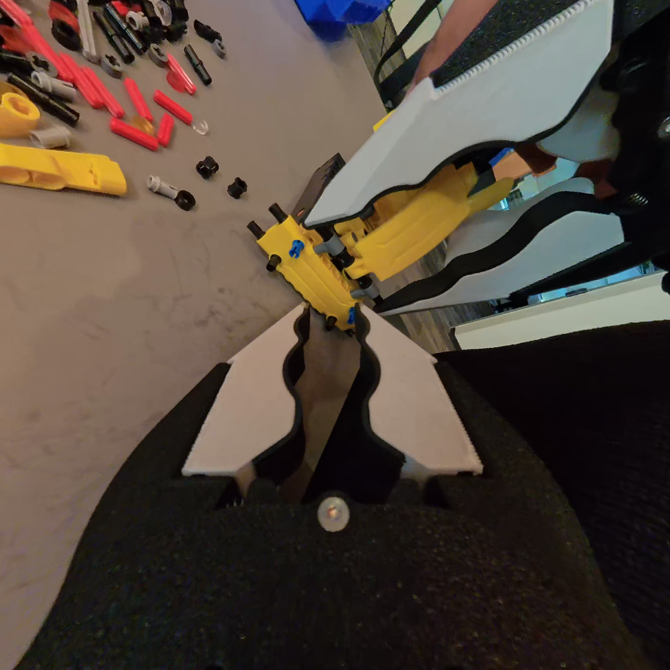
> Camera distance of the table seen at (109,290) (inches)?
I'd say 3.7in.
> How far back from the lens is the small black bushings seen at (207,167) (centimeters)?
Maybe 13.1cm.
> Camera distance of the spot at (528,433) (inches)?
It's about 6.1in away.
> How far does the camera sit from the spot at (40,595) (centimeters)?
Maybe 6.7cm.
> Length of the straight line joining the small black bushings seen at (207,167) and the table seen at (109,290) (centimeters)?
~7.5cm
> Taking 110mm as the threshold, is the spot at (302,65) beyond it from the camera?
Yep
